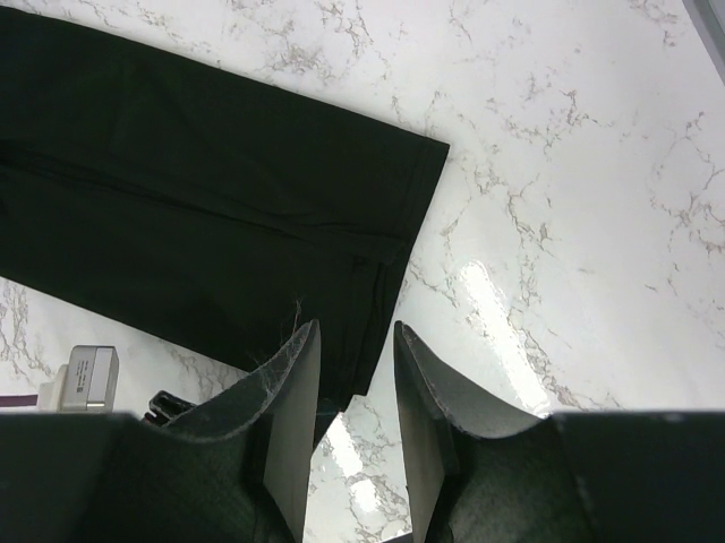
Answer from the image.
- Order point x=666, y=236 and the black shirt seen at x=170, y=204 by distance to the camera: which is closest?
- Point x=666, y=236.
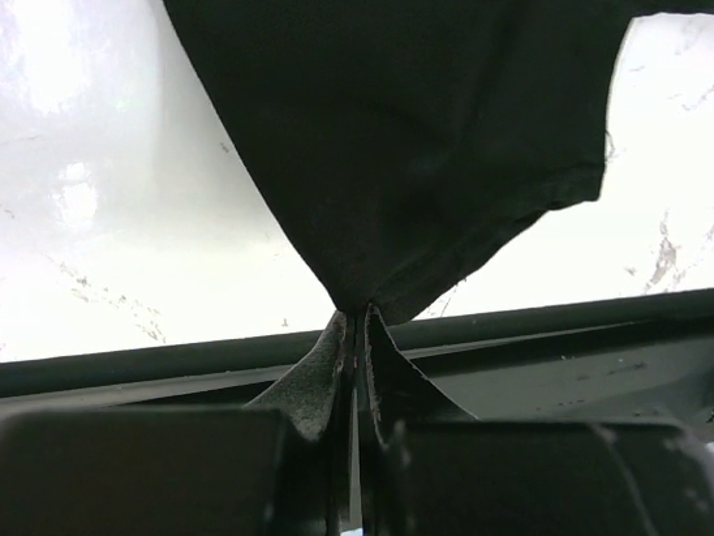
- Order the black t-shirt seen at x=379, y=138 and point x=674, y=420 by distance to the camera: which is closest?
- The black t-shirt seen at x=379, y=138.
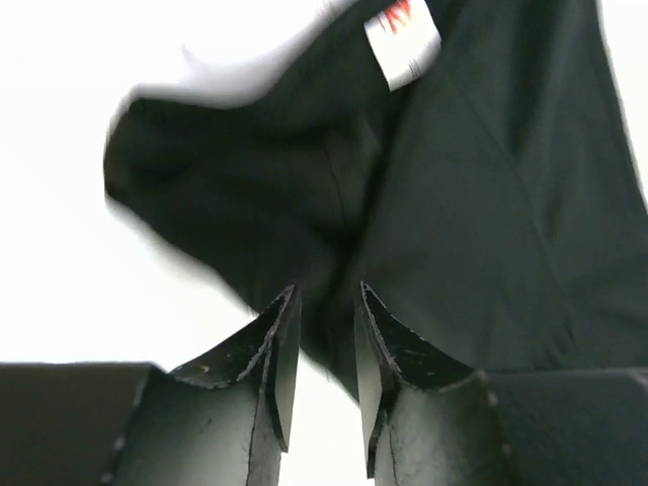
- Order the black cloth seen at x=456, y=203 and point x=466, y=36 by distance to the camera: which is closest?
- Point x=466, y=36.
